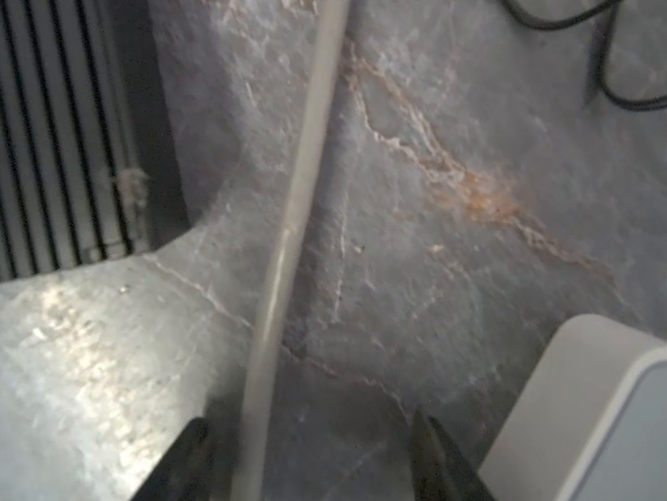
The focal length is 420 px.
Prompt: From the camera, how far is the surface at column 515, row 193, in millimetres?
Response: The surface at column 515, row 193 has a depth from the camera of 102 millimetres.

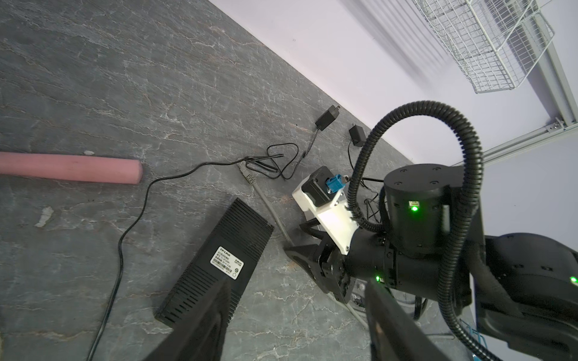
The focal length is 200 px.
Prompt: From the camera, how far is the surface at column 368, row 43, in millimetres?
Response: The surface at column 368, row 43 has a depth from the camera of 513 millimetres.

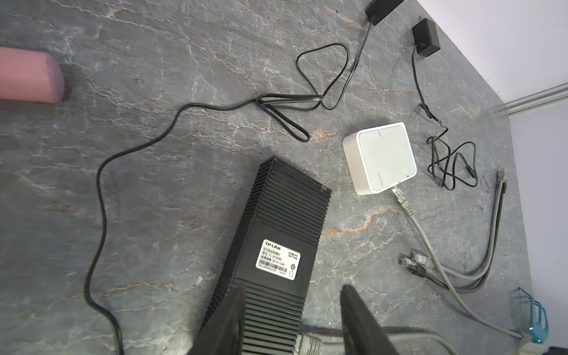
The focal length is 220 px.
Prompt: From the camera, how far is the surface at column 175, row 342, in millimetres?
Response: The surface at column 175, row 342 has a depth from the camera of 153 millimetres.

